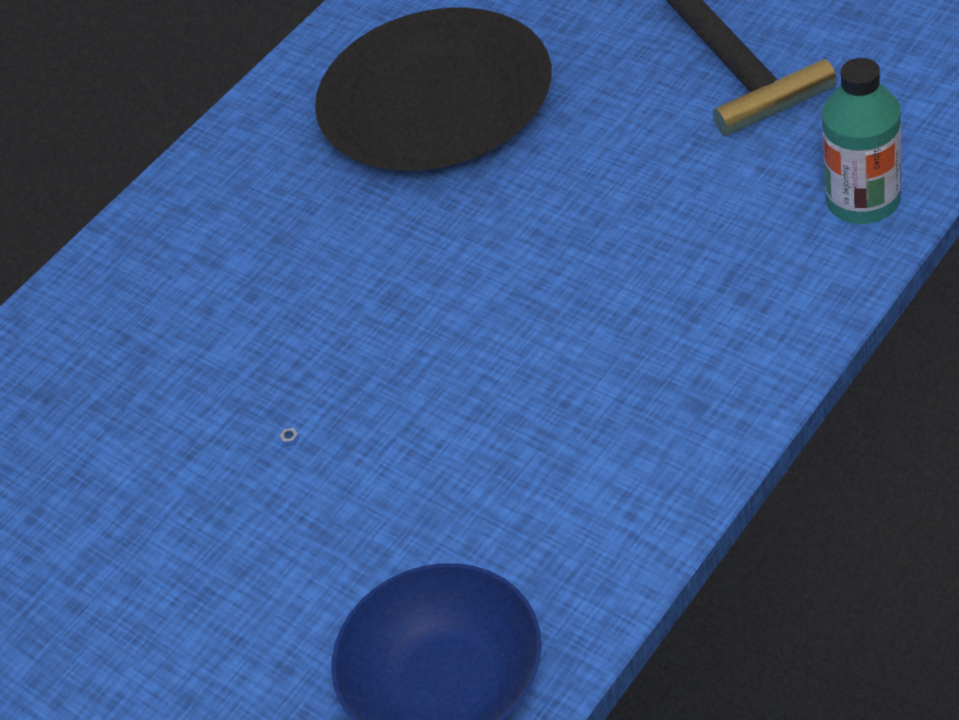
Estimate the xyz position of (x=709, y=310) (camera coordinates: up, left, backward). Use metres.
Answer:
(0.040, -0.186, -1.486)

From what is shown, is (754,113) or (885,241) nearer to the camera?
(885,241)

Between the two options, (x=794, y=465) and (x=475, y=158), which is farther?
(x=794, y=465)

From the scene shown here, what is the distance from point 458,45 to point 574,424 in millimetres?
476

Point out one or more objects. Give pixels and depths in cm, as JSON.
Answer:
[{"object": "plate", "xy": [433, 88], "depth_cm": 171.6}, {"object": "hammer", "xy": [751, 72], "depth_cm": 162.4}]

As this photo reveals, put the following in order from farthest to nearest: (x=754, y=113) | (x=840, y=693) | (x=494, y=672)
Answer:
(x=840, y=693), (x=754, y=113), (x=494, y=672)

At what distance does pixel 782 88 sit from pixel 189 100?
1799mm

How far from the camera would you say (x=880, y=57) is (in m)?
1.643

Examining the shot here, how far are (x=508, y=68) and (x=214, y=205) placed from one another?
30.1 centimetres

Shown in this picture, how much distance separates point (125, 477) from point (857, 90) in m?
0.657

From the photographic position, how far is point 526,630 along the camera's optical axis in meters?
1.288

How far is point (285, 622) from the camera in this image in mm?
1362

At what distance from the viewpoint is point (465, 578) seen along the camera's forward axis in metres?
1.321

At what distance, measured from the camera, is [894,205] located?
151.6 centimetres

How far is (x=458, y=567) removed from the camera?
4.329 ft

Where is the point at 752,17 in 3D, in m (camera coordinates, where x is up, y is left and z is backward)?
(0.319, -0.254, -1.709)

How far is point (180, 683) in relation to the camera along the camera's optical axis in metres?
1.342

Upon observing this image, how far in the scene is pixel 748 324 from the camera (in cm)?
146.9
